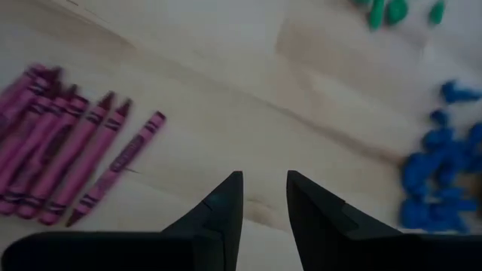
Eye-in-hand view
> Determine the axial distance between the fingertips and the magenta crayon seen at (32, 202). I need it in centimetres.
2.9 centimetres from the fingertips.
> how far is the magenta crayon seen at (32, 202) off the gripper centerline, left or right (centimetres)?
Close to 14.1 centimetres left.
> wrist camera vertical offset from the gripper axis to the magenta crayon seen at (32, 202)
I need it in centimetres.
You need 3.5 centimetres down.
